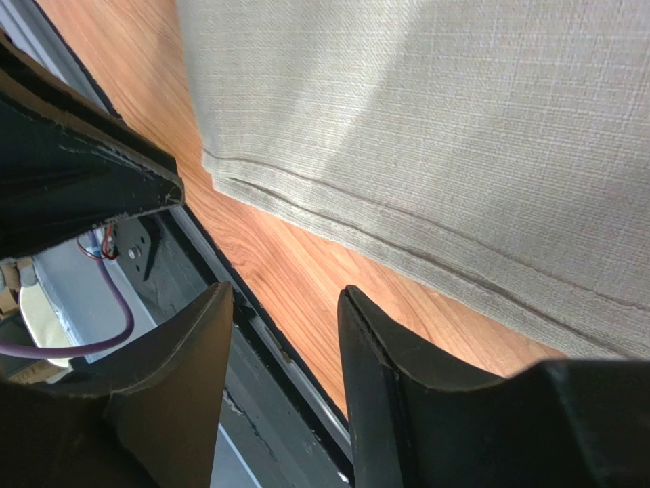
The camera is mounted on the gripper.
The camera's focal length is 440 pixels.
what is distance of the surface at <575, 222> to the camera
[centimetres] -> It's about 12.9 cm away.
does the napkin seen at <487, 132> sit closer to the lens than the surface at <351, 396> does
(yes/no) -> no
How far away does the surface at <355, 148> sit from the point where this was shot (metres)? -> Somewhere near 0.171 m.
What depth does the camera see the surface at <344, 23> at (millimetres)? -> It's roughly 155 mm from the lens.
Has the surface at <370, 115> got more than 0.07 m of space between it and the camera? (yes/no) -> yes
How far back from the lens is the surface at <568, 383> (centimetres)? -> The depth is 3.5 cm.
